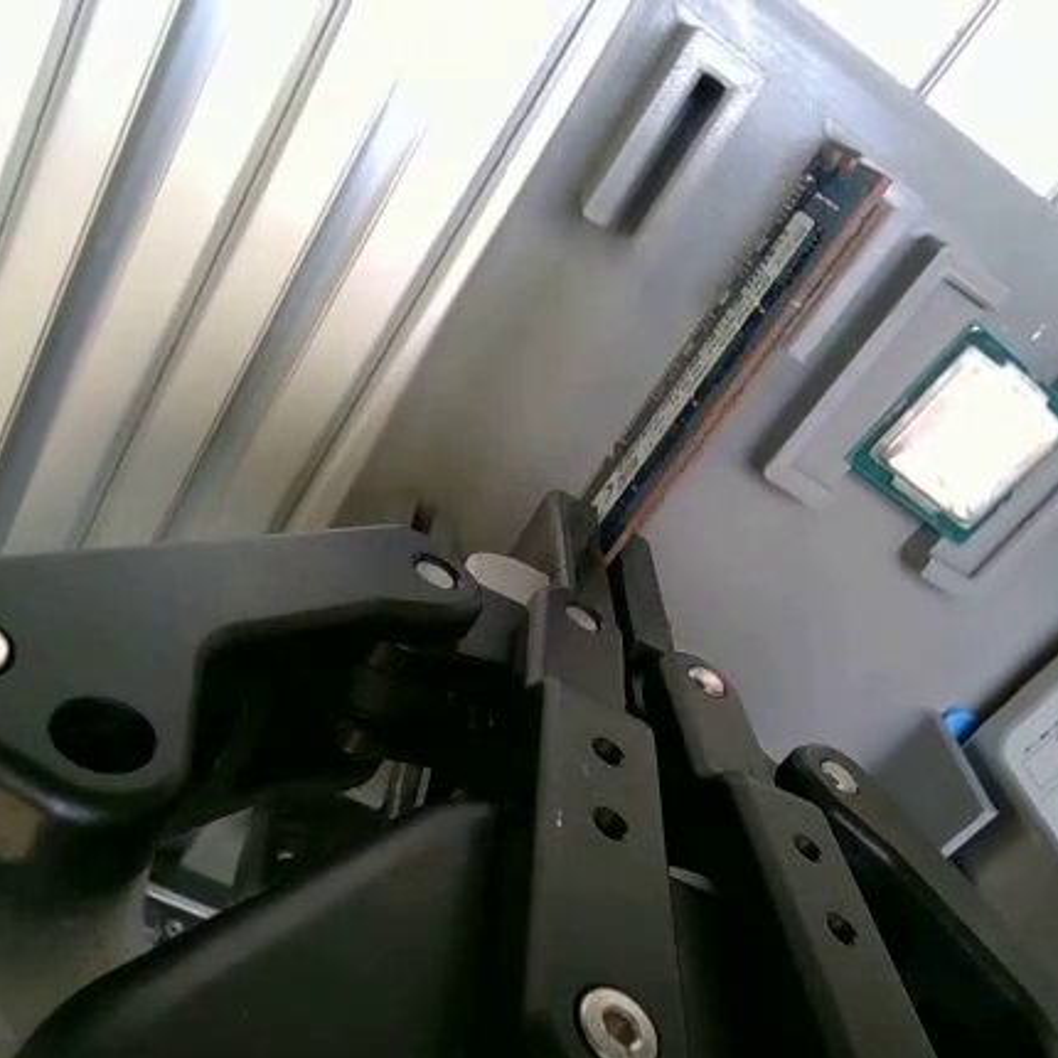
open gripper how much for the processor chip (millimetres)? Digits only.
36
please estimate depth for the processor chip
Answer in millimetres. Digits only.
205
